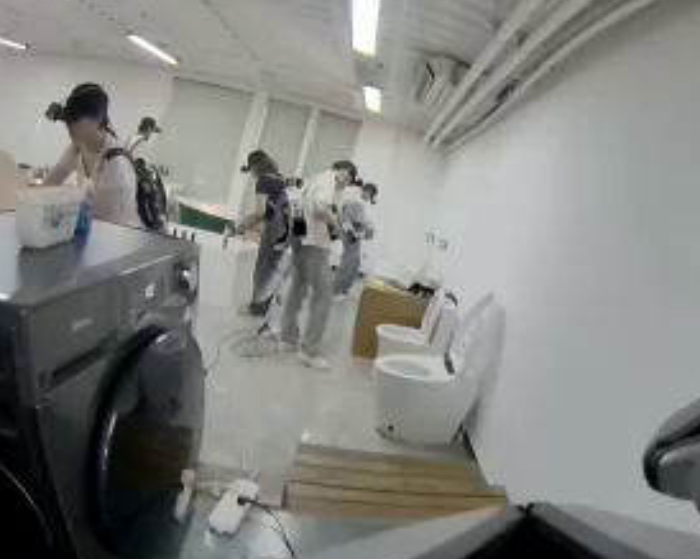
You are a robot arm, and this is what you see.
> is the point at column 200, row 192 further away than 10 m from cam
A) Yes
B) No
B)
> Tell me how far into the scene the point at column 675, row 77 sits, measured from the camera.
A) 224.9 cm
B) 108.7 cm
B)
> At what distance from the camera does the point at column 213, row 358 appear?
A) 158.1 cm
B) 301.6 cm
B)
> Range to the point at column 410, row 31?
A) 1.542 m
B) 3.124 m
B)
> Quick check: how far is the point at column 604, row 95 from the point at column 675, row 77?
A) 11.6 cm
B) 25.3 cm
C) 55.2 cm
C)
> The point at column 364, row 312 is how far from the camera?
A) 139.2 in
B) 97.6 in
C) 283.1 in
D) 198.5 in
A)
